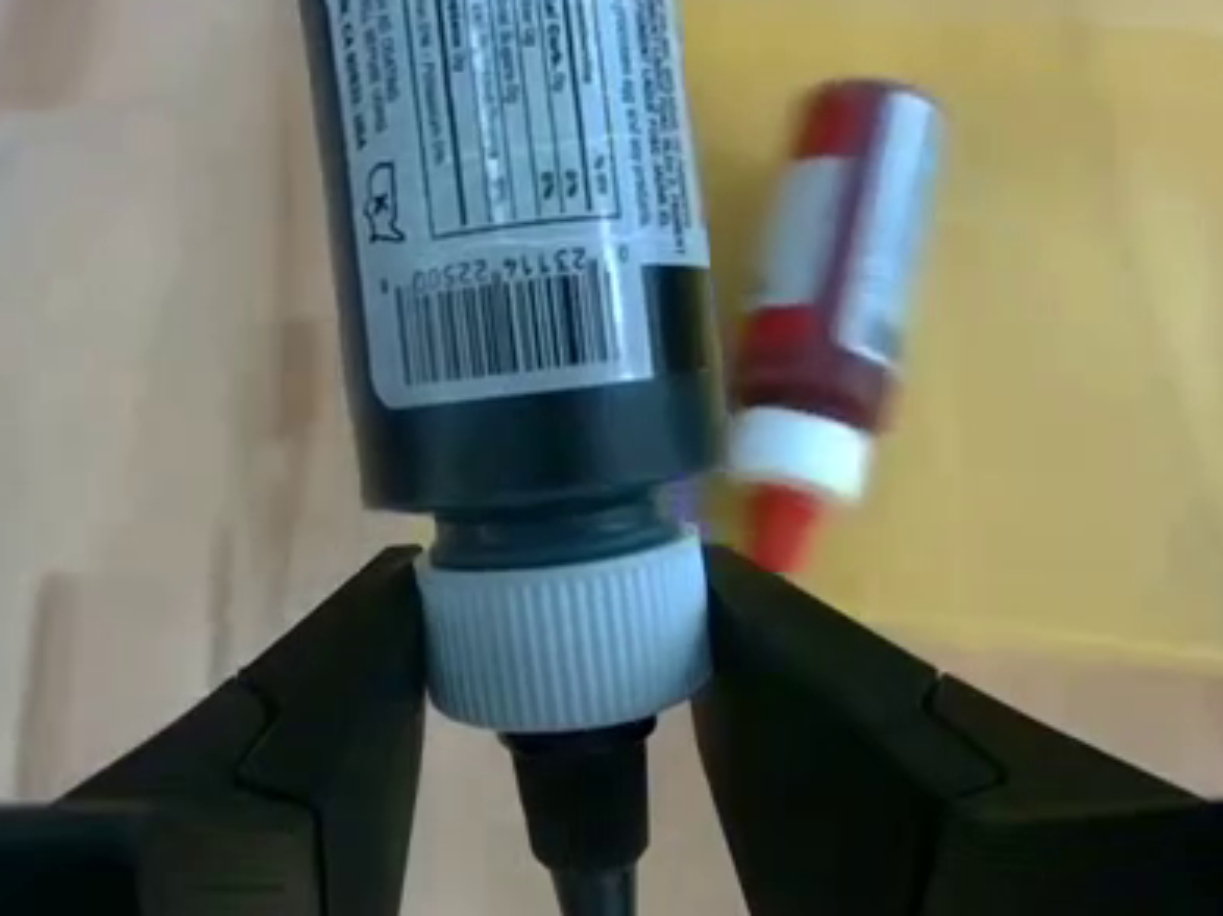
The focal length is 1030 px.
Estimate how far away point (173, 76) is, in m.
0.280
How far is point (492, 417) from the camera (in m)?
0.080
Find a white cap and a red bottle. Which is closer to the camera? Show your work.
White cap: at (567, 642), depth ≈ 8.4 cm
Red bottle: at (830, 311), depth ≈ 21.7 cm
Depths: 8.4 < 21.7
Closer to the camera: white cap
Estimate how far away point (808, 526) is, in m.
0.224
